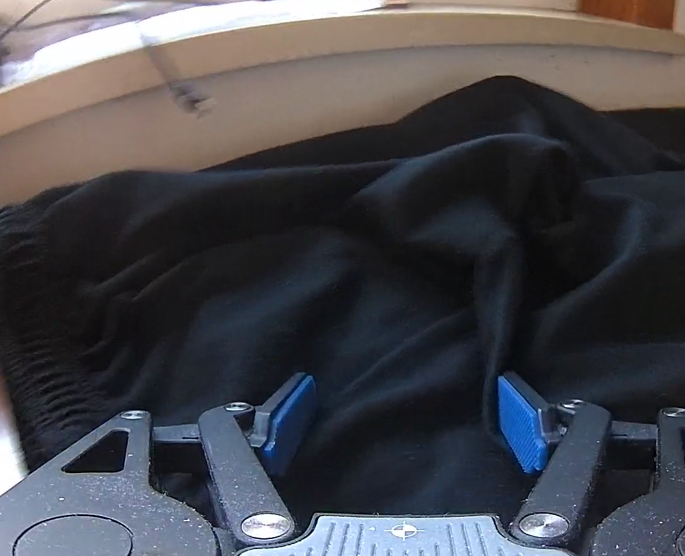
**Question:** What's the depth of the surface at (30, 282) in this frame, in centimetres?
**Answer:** 17.3 centimetres

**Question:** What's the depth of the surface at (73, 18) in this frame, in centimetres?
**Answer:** 29.0 centimetres

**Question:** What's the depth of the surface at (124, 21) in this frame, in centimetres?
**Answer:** 28.7 centimetres

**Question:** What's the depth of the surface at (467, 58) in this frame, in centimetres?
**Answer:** 39.4 centimetres

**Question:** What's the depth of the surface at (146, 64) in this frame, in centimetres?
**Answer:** 26.2 centimetres

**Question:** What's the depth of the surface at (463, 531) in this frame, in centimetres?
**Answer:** 5.9 centimetres

